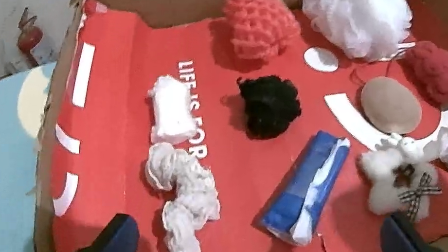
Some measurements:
| the black scrunchie seen at (x=271, y=106) physical width (cm) | 3.9 |
